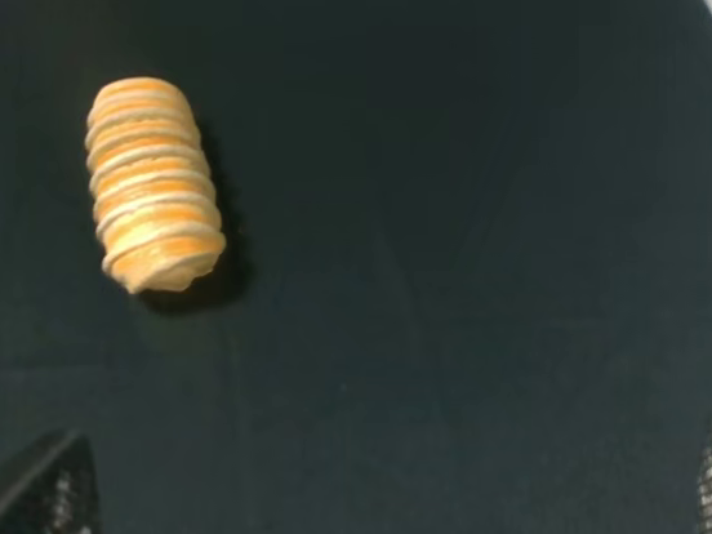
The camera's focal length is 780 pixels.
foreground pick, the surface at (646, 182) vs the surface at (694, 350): The surface at (694, 350)
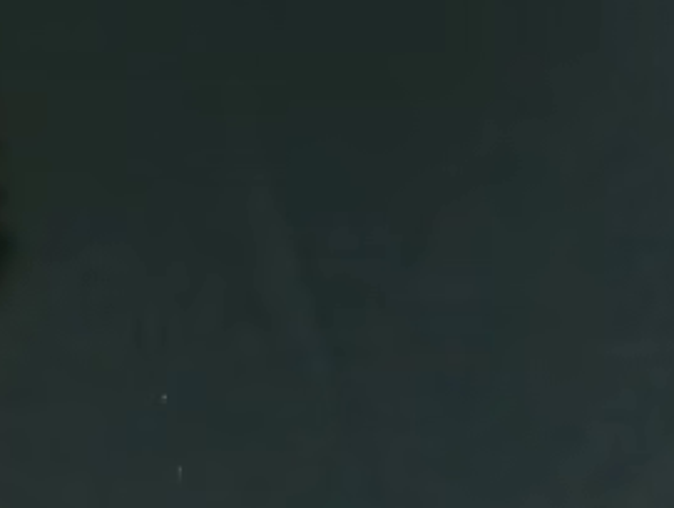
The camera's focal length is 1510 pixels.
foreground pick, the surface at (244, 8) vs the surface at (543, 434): The surface at (543, 434)
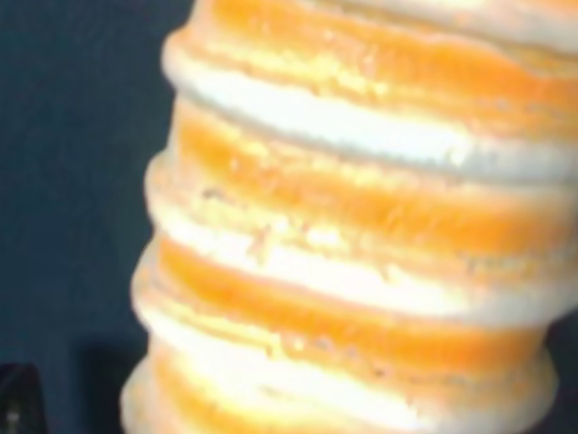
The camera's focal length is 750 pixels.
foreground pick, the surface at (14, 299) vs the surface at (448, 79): The surface at (448, 79)
